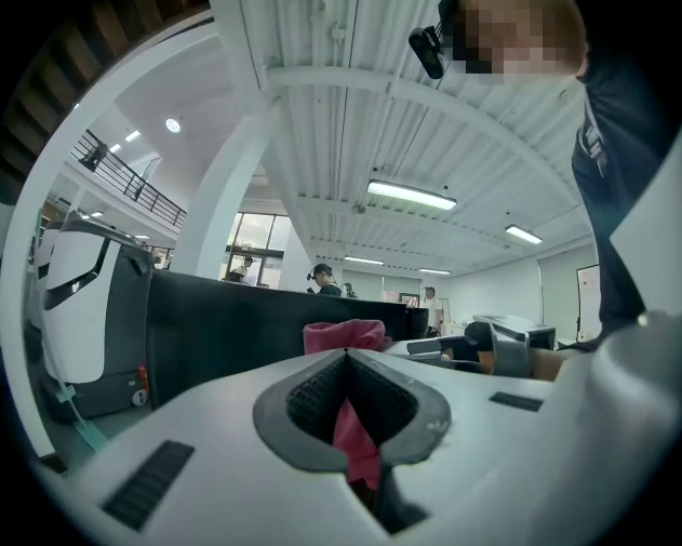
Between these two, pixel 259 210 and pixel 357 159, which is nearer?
pixel 357 159

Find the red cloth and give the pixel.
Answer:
(355, 436)

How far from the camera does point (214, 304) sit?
0.568 feet

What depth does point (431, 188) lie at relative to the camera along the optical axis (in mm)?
2044

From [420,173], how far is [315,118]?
4.789ft

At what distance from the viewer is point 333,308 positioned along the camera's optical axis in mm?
185

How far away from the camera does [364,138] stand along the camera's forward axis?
148.4 centimetres

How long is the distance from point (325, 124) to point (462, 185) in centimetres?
195.3

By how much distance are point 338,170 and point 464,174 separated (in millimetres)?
1696

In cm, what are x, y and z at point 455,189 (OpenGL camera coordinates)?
(166.8, 121.0, -192.1)

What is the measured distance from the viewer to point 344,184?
2.30m

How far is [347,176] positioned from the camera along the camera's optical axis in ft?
7.01

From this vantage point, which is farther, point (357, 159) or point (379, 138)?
point (357, 159)

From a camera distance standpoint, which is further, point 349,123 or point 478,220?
point 478,220

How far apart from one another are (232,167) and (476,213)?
3466 mm

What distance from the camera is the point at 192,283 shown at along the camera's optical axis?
17.0 cm

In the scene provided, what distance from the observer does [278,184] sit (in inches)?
80.89

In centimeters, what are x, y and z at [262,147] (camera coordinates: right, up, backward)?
(-68.7, 108.2, -111.8)
